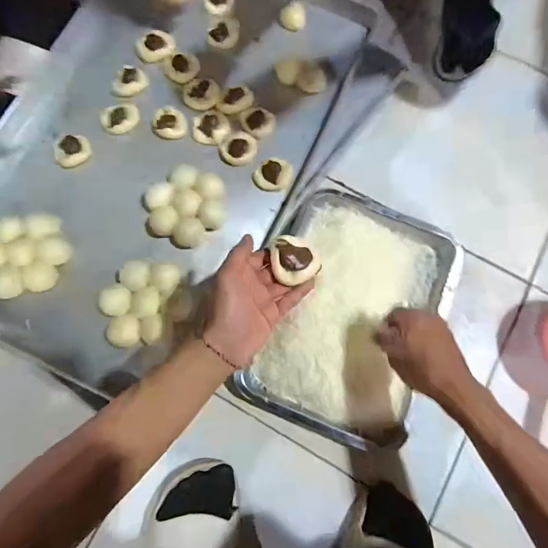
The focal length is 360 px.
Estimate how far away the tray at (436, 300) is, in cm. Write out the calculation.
Edge pixels: (389, 207), (309, 431)
Physical span ≈ 35.1 cm
Span in the image = √((389 − 309)² + (431 − 207)²) = 238 px
Depth = focal length × physical span ÷ span in the image = 360 × 35.1 ÷ 238 = 53.1 cm
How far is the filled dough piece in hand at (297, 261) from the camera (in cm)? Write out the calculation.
Edge pixels: (269, 261), (321, 261)
Physical span ≈ 5.6 cm
Span in the image = 321 − 269 = 52 px
Depth = focal length × physical span ÷ span in the image = 360 × 5.6 ÷ 52 = 38.8 cm
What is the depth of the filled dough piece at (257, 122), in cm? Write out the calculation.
Edge pixels: (240, 122), (275, 122)
Physical span ≈ 5.5 cm
Span in the image = 275 − 240 = 35 px
Depth = focal length × physical span ÷ span in the image = 360 × 5.5 ÷ 35 = 56.6 cm
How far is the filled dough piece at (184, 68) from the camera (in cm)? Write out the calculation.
Edge pixels: (163, 68), (200, 68)
Physical span ≈ 5.9 cm
Span in the image = 200 − 163 = 37 px
Depth = focal length × physical span ÷ span in the image = 360 × 5.9 ÷ 37 = 57.4 cm
